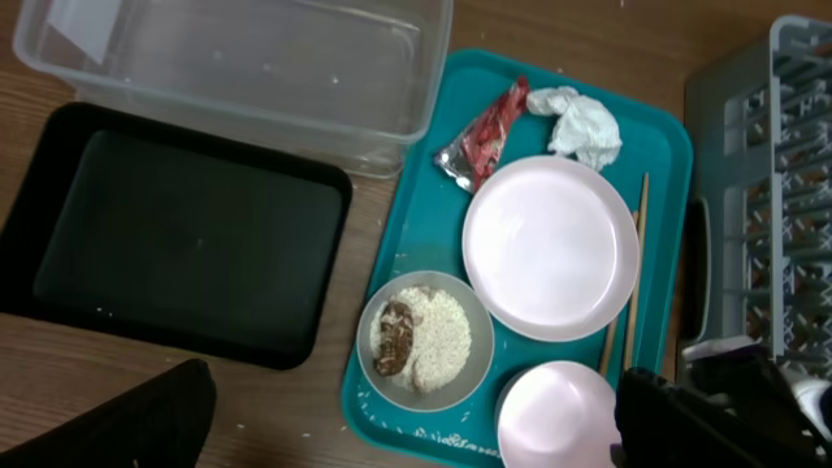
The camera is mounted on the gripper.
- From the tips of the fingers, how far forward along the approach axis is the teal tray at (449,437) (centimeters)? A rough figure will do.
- 20cm
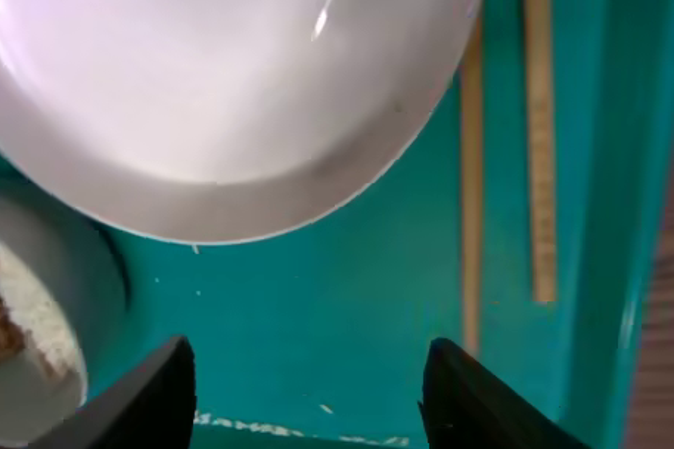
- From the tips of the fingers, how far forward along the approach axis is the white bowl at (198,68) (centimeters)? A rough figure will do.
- 9cm
